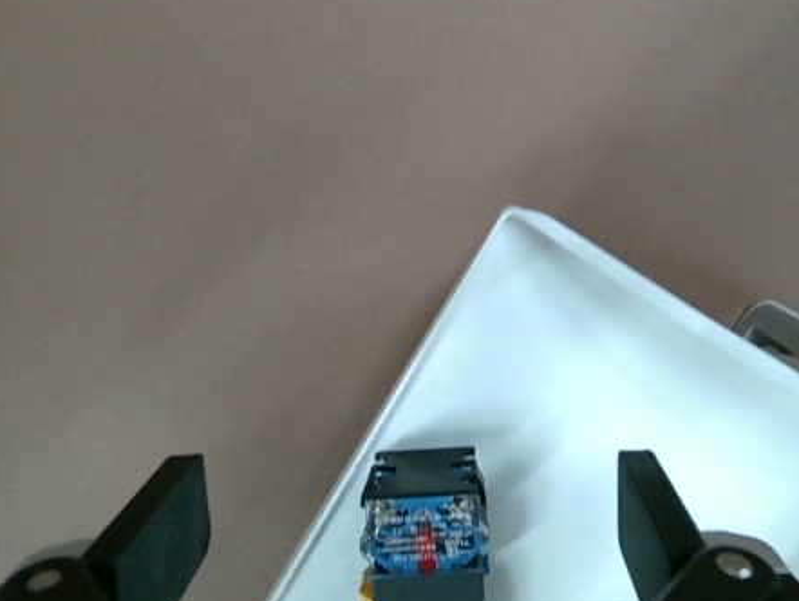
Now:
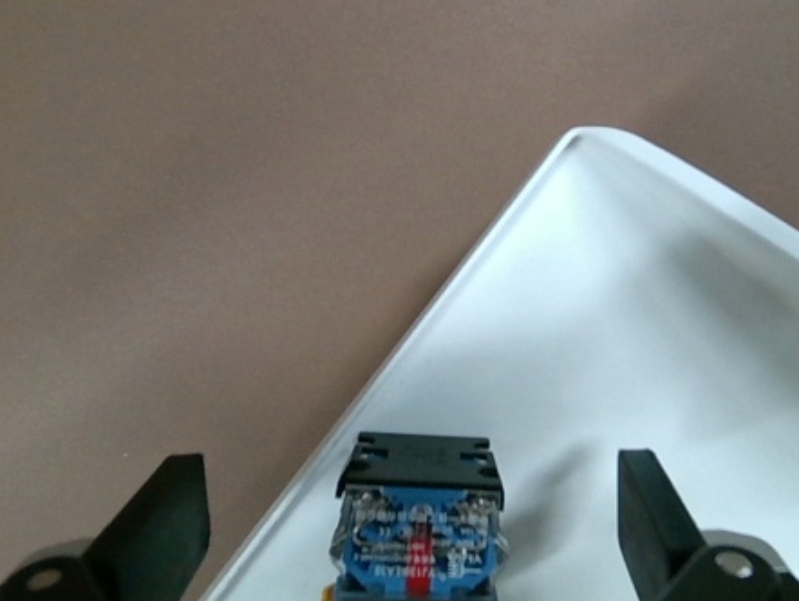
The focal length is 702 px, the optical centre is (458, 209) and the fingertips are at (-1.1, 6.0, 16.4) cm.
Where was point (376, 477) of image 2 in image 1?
[387, 492]
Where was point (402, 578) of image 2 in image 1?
[414, 561]
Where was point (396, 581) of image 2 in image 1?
[410, 564]
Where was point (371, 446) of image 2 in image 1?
[384, 465]
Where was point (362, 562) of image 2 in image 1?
[384, 553]
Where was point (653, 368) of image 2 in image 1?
[604, 378]
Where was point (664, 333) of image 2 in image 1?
[608, 351]
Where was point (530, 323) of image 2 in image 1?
[497, 354]
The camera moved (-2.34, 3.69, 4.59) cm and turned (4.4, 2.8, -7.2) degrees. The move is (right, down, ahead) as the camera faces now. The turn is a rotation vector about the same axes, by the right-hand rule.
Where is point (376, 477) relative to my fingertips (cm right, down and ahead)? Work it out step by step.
Match in image 1: (387, 492)
Lens distortion: small
With the camera's turn undone = (387, 492) rotated by (-4.4, -2.8, 7.2) degrees = (309, 545)
Shift in y = 545 - 477 = 68 px
Pixels from centre = 545 - 209 = 336 px
Depth = (focal length × move down - pixels from centre × move ahead) / shift = (702 × 3.69 - 336 × 4.59) / 68 = (2590.38 - 1542.24) / 68 = 1048.14 / 68 = 15.4 cm
Right of the camera = (x - centre x) × depth / focal length = (376 - 458) × 15.4 / 702 = -1.8 cm
Down from the camera = (y - centre y) × depth / focal length = (477 - 209) × 15.4 / 702 = 5.9 cm
From the fingertips = (right, down, depth) - fingertips = (-1.8, 5.9, 15.4) - (-1.1, 6.0, 16.4) = (-0.7, -0.1, -1.0) cm
Between the fingers? yes
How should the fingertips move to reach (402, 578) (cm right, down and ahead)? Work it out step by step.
Match in image 1: (414, 561)
Lens distortion: small
With the camera's turn undone = (414, 561) rotated by (-4.4, -2.8, 7.2) degrees = (327, 622)
Shift in x = 327 - 402 = -75 px
Pixels from centre = 327 - 458 = -131 px
Depth = (focal length × move right - pixels from centre × move ahead) / shift = (702 × (-2.34) - (-131) × 4.59) / (-75) = (-1642.68 - (-601.29)) / (-75) = -1041.39 / (-75) = 13.9 cm
Right of the camera = (x - centre x) × depth / focal length = (402 - 458) × 13.9 / 702 = -1.1 cm
Down from the camera = (y - centre y) × depth / focal length = (578 - 209) × 13.9 / 702 = 7.3 cm
From the fingertips = (right, down, depth) - fingertips = (-1.1, 7.3, 13.9) - (-1.1, 6.0, 16.4) = (0.0, 1.3, -2.5) cm
Between the fingers? maybe
